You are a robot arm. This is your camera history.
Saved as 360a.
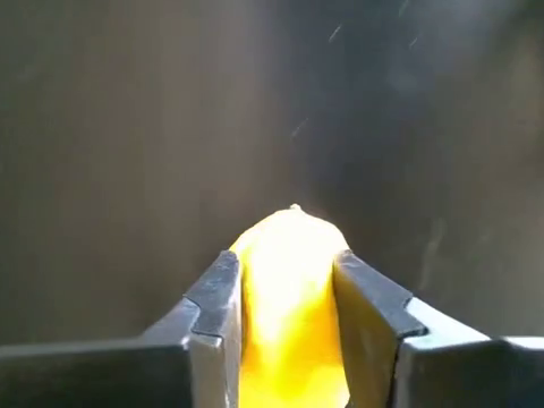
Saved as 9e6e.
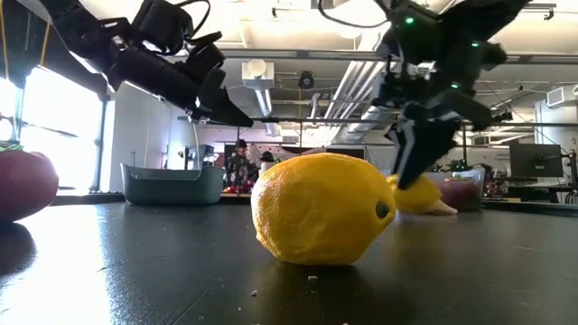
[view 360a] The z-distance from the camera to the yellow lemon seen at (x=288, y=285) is 9.5 cm.
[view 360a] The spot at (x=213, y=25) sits 16.4 cm from the camera.
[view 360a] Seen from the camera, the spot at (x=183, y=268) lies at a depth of 14.8 cm.
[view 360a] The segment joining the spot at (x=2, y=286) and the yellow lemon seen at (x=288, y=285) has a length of 12.4 cm.
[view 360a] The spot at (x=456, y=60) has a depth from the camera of 16.6 cm.
